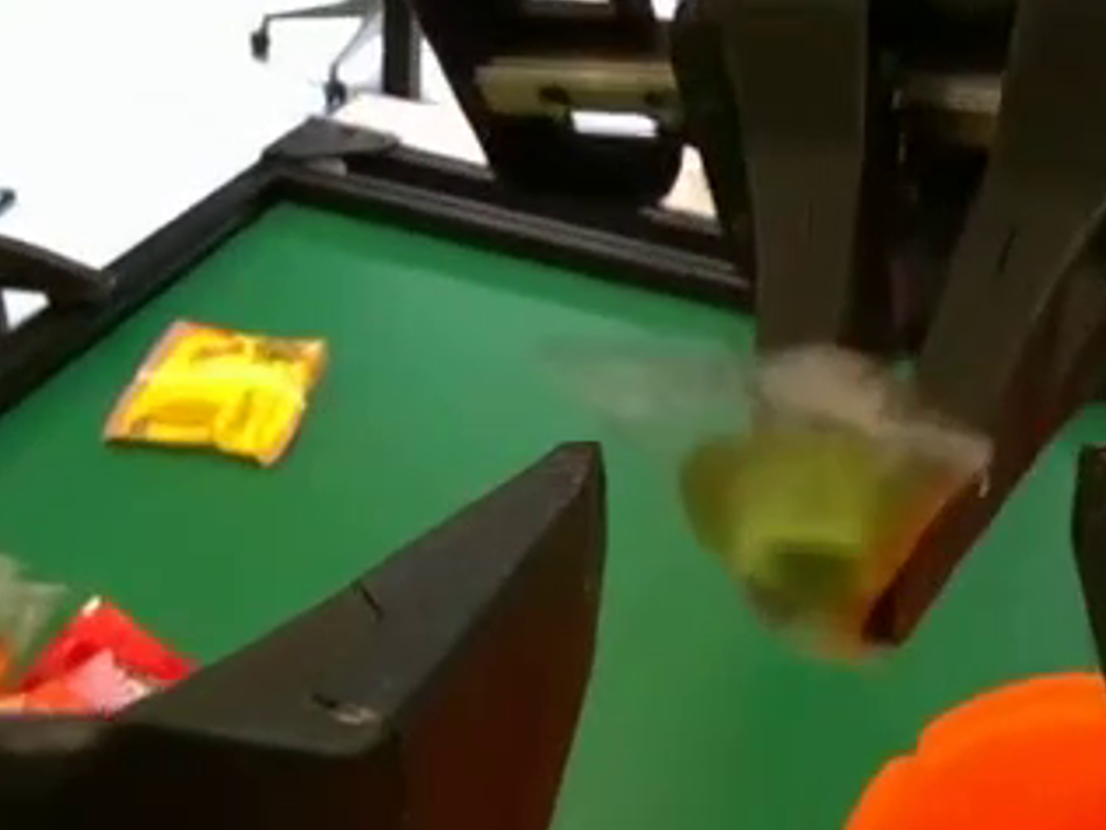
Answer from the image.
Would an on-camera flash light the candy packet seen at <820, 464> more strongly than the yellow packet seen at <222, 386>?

yes

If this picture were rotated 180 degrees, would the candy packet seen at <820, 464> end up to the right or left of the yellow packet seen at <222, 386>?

left

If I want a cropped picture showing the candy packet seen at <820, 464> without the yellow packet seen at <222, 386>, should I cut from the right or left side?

left

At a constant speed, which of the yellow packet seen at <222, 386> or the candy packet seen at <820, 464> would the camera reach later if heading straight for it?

the yellow packet

